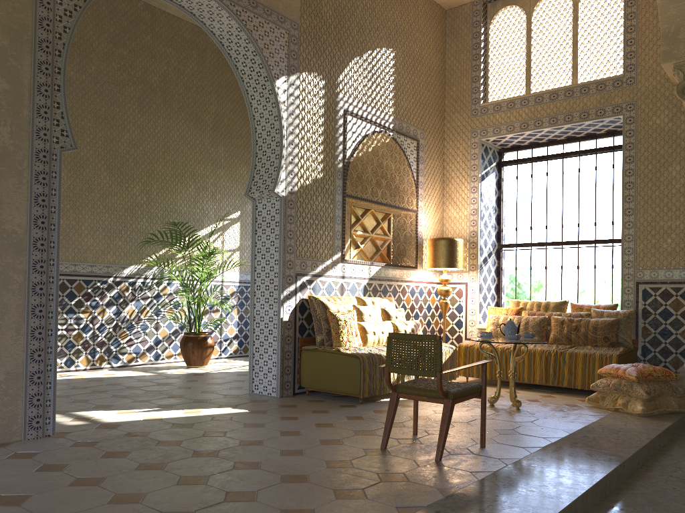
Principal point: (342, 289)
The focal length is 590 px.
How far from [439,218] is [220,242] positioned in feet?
17.8

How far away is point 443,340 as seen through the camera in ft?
39.6

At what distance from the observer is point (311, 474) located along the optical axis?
204 inches

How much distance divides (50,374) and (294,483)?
10.5 feet

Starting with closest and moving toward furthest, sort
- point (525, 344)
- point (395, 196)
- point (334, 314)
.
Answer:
point (525, 344) → point (334, 314) → point (395, 196)

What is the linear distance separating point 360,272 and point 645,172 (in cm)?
536

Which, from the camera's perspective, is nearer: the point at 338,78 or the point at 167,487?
the point at 167,487

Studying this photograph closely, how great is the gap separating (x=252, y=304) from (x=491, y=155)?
6.66 meters

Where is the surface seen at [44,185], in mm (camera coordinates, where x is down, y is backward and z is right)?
(-1117, -6339, -3190)

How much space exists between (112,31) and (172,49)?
57.6 inches

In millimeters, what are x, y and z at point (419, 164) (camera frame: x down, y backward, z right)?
(-2580, -12217, 1580)

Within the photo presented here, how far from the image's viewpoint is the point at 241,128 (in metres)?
15.2

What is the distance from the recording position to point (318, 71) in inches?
386

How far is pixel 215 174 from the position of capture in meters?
14.5

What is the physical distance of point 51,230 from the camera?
6409 mm

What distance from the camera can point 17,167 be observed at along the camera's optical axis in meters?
6.13

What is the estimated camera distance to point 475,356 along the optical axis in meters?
11.0

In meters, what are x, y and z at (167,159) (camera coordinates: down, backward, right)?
(-2.96, -13.45, -3.97)

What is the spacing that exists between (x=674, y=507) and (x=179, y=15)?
13486 millimetres

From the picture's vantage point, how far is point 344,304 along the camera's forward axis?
9.71 metres

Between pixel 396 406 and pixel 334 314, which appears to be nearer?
pixel 396 406

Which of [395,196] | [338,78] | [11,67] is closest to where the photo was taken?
[11,67]

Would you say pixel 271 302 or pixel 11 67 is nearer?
pixel 11 67
